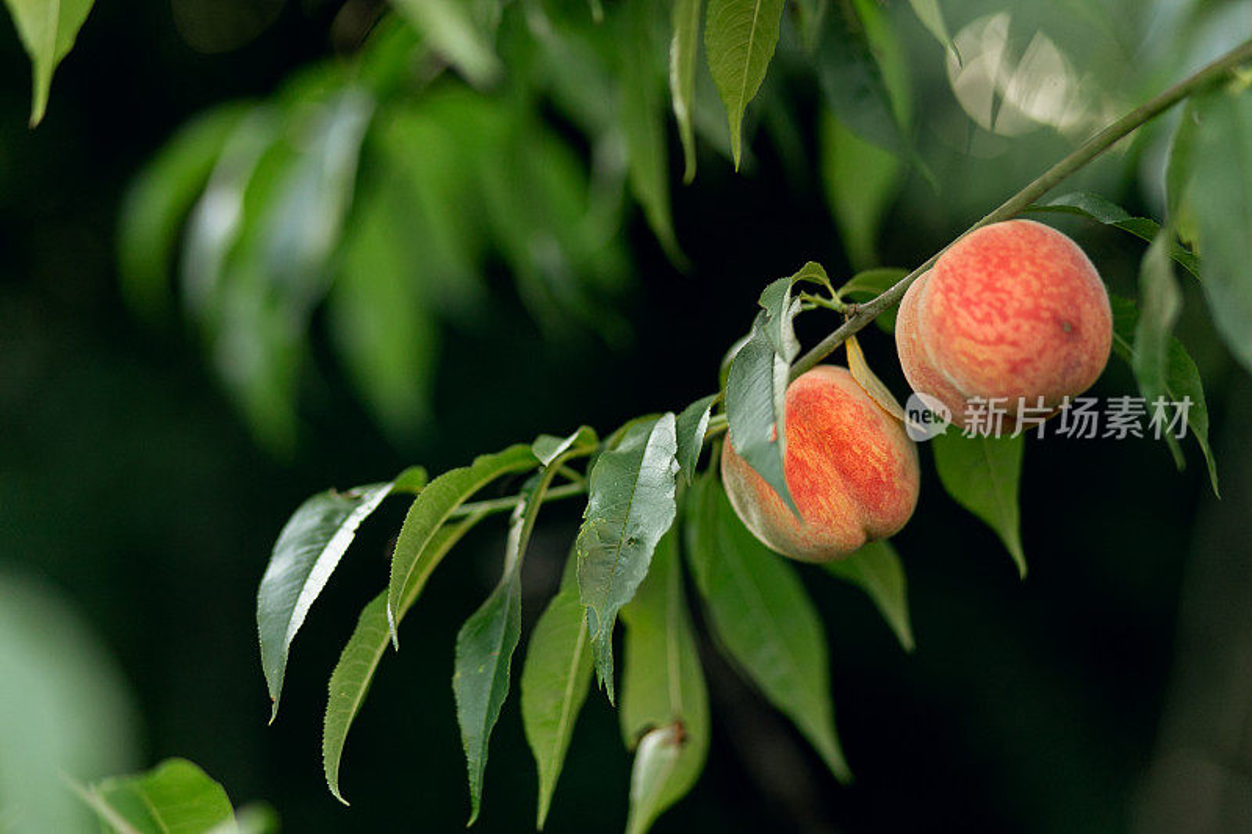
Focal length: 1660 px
> How long is the green leaf at (496, 634) in actual size? Measure in millimetres. Roughly is fine.
114
> which is deeper the green leaf at (496, 634) or the sunlit leaf at (762, 617)
sunlit leaf
> Planning a pinch grasp: is the sunlit leaf at (762, 617) narrower than the 90 mm finger gap?
yes
> How much is the width of the peach at (1005, 324)? Measure in millimetres. Roughly is fine.
59
